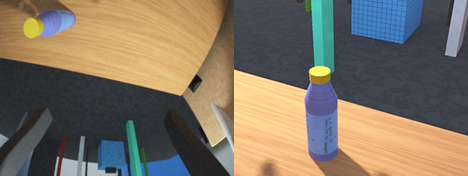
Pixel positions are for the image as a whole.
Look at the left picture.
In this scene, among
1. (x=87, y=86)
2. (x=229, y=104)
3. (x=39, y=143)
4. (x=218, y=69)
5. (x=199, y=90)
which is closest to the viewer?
(x=229, y=104)

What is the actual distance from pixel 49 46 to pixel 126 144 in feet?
8.526

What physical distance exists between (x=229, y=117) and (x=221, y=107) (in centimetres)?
4.6

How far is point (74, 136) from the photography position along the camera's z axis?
6.588 ft

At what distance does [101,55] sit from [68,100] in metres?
1.262

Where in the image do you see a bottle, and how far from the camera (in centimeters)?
(48, 23), 12.3 centimeters

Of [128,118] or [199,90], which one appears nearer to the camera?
[199,90]

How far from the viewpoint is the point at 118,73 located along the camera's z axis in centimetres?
33.1

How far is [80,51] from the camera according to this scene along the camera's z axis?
27.9cm

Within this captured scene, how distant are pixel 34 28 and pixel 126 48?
9.02 inches

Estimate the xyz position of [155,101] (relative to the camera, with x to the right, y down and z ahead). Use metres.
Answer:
(0.555, 0.200, 1.487)

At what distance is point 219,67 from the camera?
26.8 cm

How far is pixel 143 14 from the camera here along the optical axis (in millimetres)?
227

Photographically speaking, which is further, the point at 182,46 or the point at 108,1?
the point at 182,46

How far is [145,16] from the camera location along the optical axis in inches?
9.03

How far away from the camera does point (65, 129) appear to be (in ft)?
6.021

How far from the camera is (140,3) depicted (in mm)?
209

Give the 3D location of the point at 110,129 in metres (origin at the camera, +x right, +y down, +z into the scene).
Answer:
(-0.111, 0.745, 1.860)
